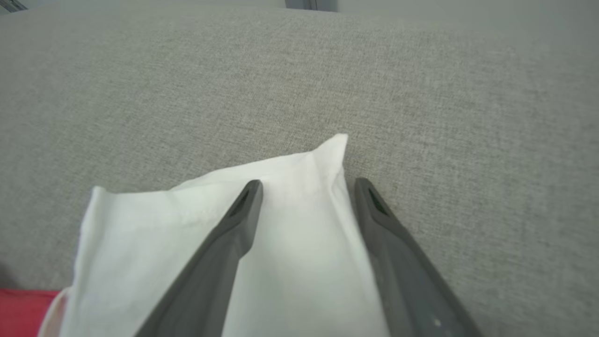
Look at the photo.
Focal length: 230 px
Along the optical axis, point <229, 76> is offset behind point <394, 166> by 4 centimetres.
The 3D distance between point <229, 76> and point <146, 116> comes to 6 centimetres.
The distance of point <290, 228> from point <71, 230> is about 12 centimetres.
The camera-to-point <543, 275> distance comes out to 8 centimetres.
